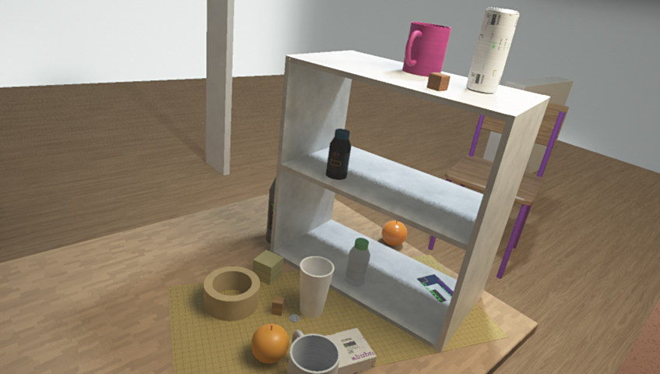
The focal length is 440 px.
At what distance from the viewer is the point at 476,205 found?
2.853 ft

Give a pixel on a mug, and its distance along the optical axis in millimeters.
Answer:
(426, 48), 803 millimeters

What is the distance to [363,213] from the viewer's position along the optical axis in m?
2.713

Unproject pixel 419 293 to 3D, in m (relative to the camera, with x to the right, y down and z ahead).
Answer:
(0.196, 0.233, 0.955)

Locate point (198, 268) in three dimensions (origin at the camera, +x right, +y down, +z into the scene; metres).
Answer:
(-0.287, 0.178, 0.954)

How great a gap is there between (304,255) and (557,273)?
188.3cm

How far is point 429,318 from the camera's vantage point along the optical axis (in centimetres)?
88.6

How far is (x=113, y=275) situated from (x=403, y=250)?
67.7 centimetres

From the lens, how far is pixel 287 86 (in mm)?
862

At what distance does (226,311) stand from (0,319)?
386 millimetres

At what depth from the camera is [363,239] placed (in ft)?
3.071

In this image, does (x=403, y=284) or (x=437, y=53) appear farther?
(x=403, y=284)

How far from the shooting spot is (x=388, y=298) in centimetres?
92.5

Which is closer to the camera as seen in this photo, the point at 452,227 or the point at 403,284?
the point at 452,227

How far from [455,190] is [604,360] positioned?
1.434 m

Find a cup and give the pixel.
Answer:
[314, 284]

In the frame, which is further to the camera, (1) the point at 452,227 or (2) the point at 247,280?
(2) the point at 247,280

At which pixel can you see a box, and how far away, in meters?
(353,352), 0.755 meters

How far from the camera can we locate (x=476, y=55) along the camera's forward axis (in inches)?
28.76

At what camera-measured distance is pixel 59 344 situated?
0.728m
